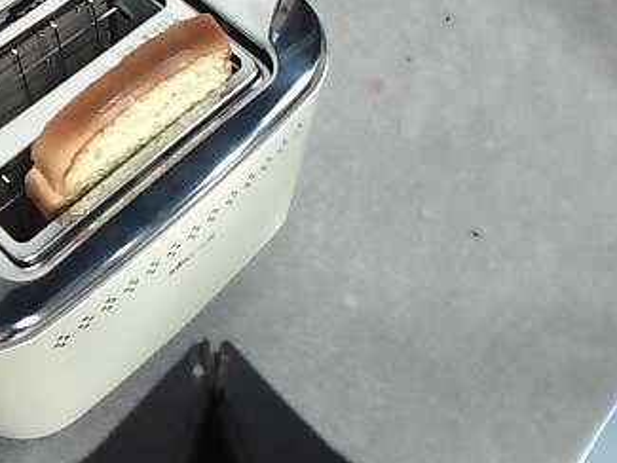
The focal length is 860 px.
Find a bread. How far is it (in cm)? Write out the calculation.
Position in the image: (183, 63)
Edge pixels: (24, 187), (224, 33)
Size in pixels = √((224 - 24)² + (187 - 33)²) = 252 px
Physical size ≈ 10.9 cm
Distance = focal length × physical size / size in pixels = 860 × 10.9 / 252 = 37.2 cm
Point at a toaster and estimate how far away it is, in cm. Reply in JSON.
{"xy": [27, 310], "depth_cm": 34.7}
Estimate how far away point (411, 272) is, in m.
0.560
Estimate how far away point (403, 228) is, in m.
0.575
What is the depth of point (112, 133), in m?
0.363
